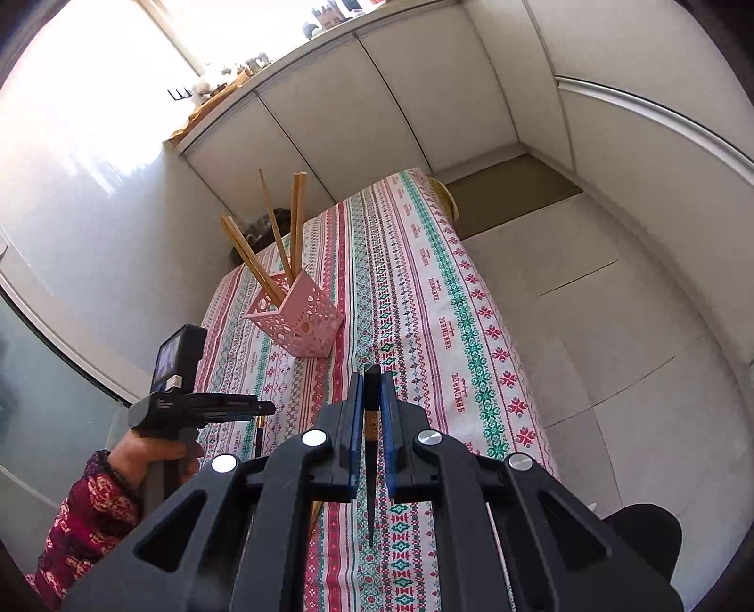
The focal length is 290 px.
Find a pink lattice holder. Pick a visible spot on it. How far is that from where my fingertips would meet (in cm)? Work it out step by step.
Where the fingertips would meet: at (374, 391), depth: about 12.9 cm
Pink lattice holder: at (305, 324), depth: about 33.9 cm
Ahead = object depth - fingertip depth = 33.9 - 12.9 = 21.0 cm
Right of the fingertips: about -8.1 cm
Down from the fingertips: about -2.2 cm
Distance = sqrt(ahead^2 + right^2 + down^2) = sqrt(21.0^2 + (-8.1)^2 + (-2.2)^2) = 22.6 cm
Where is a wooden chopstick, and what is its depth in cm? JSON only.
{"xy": [286, 264], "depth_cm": 33.4}
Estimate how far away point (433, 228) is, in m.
0.42
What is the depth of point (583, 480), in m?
0.33
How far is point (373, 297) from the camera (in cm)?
39.6
